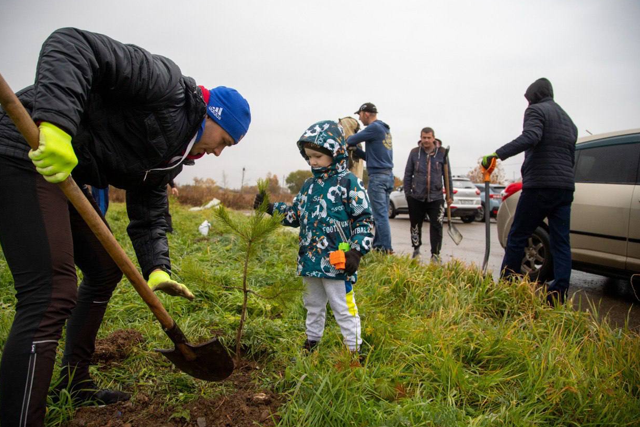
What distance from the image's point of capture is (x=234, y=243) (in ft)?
16.6

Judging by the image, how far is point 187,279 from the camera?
2.22 meters

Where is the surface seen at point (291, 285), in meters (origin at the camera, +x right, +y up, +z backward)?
(-0.15, -0.39, -2.12)

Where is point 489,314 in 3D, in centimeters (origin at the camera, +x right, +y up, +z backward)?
(134, -80, -314)

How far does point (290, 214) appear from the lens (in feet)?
8.29

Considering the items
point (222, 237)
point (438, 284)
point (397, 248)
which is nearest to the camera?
point (438, 284)

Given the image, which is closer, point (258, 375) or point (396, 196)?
point (258, 375)

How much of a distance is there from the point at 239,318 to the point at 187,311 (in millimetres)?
568

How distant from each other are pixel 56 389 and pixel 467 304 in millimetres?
2728

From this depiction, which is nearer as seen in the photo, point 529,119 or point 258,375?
point 258,375

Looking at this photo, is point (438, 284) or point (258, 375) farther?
point (438, 284)

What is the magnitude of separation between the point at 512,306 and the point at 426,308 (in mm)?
708

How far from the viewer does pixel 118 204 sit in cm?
1168

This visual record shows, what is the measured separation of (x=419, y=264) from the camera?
4.14 m

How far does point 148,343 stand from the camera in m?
2.38

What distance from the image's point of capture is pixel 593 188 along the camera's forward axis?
161 inches

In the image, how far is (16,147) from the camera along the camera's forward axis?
4.39ft

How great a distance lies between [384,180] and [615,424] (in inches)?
151

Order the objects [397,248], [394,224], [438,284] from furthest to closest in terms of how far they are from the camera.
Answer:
[394,224] → [397,248] → [438,284]

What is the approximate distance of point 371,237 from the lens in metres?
2.34

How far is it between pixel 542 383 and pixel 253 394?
144 centimetres

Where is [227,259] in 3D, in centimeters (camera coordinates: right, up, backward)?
(-106, -52, -449)

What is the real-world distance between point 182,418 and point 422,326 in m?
1.54
